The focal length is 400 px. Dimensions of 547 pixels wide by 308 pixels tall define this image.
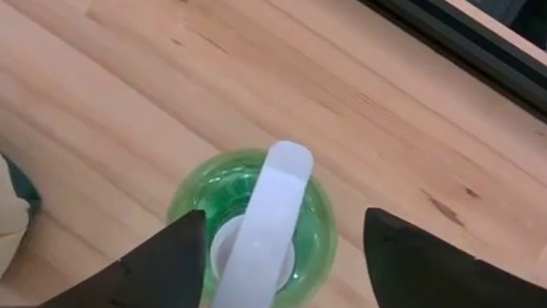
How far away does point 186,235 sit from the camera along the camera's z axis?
8.3 centimetres

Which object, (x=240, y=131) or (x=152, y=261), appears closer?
(x=152, y=261)

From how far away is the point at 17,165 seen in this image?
0.784 ft

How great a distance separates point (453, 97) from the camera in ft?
0.858

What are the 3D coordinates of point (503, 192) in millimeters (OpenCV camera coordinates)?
(144, 25, 257)

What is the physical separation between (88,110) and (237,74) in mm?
97

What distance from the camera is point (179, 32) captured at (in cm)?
25.4

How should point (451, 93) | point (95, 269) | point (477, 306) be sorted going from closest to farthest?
1. point (477, 306)
2. point (95, 269)
3. point (451, 93)

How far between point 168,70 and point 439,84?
174mm

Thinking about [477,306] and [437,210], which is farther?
[437,210]

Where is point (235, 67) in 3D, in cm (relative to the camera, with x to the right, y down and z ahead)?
(-2.4, -5.5, 25.4)

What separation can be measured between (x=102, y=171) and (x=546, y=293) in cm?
23.2

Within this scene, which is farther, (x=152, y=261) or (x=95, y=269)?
(x=95, y=269)

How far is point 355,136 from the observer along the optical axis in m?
0.255

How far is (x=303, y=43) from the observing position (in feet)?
0.849

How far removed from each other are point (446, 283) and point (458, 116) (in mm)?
214

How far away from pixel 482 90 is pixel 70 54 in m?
0.266

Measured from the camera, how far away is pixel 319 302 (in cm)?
24.3

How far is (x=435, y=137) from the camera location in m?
0.258

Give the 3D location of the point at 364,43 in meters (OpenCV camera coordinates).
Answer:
(0.058, -0.071, 0.261)

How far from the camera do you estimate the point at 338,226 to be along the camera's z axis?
24.9cm

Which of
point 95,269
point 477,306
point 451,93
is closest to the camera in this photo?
point 477,306

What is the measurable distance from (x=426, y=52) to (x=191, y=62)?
0.152 metres
